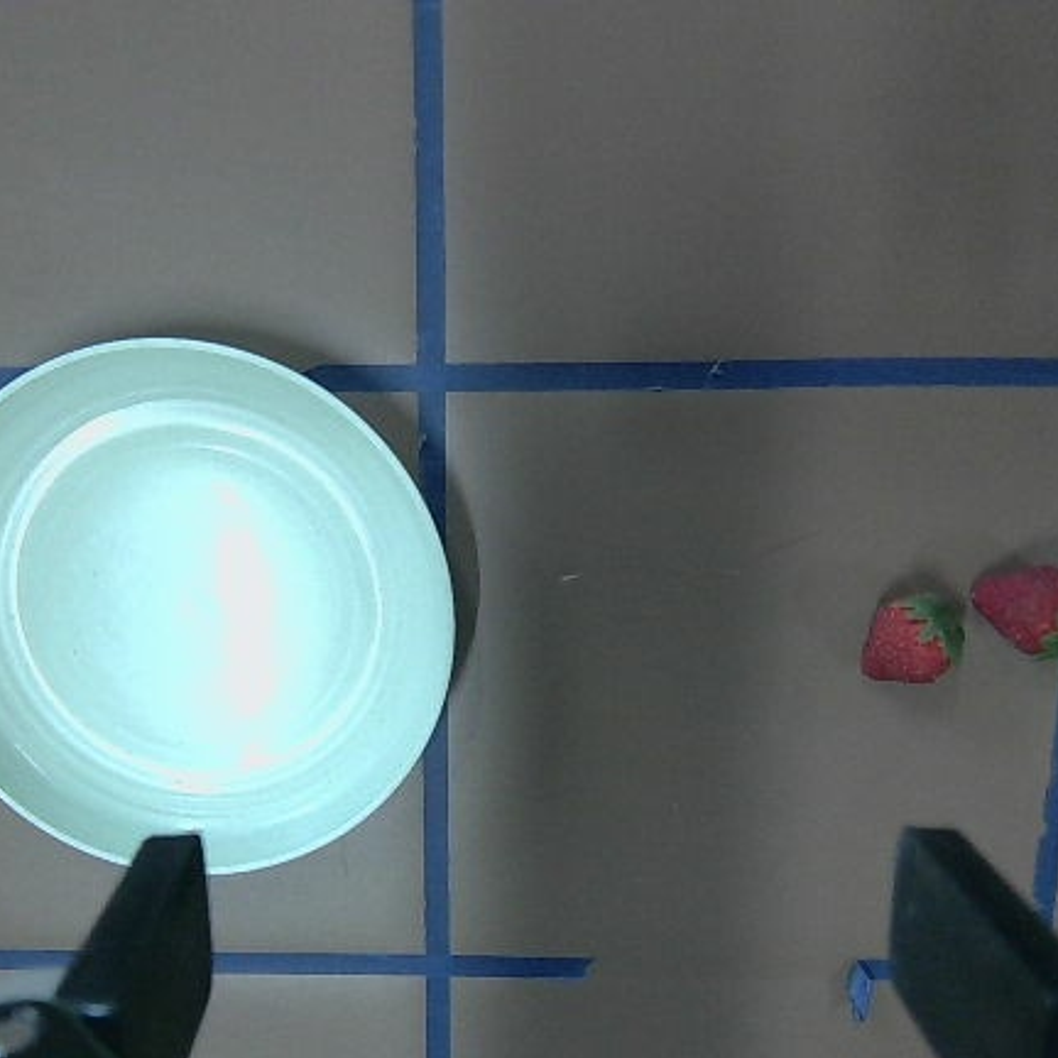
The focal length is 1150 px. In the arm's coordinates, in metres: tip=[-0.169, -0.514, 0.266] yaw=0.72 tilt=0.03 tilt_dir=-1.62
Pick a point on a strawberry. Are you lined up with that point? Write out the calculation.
Strawberry: pixel (917, 630)
Spot straight below the gripper: (529, 524)
Offset right in the image ≈ 0.132 m
Offset up in the image ≈ -0.033 m
Image right, in the arm's axes = (cos(yaw), sin(yaw)) = (cos(0.72), sin(0.72)) = (0.752, 0.659)
Image up, in the arm's axes = (-sin(yaw), cos(yaw)) = (-0.659, 0.752)
Move = offset right * image right + offset up * image up = 0.132 * (0.752, 0.659) + (-0.033) * (-0.659, 0.752) = (0.121, 0.062) m
Goal = tip + move = (-0.169, -0.514) + (0.121, 0.062) = (-0.048, -0.452) m
Length of the move = sqrt(0.121^2 + 0.062^2) = 0.136 m
Lined up (within 0.02 m)? 0.136 >= 0.02, so no
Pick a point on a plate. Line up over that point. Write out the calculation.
Plate: pixel (182, 586)
Spot straight below the gripper: (529, 524)
Offset right in the image ≈ -0.128 m
Offset up in the image ≈ -0.020 m
Image right, in the arm's axes = (cos(yaw), sin(yaw)) = (cos(0.72), sin(0.72)) = (0.752, 0.659)
Image up, in the arm's axes = (-sin(yaw), cos(yaw)) = (-0.659, 0.752)
Move = offset right * image right + offset up * image up = -0.128 * (0.752, 0.659) + (-0.020) * (-0.659, 0.752) = (-0.083, -0.099) m
Goal = tip + move = (-0.169, -0.514) + (-0.083, -0.099) = (-0.252, -0.613) m
Length of the move = sqrt((-0.083)^2 + (-0.099)^2) = 0.129 m
Already lined up (within 0.02 m)? 0.129 >= 0.02, so no
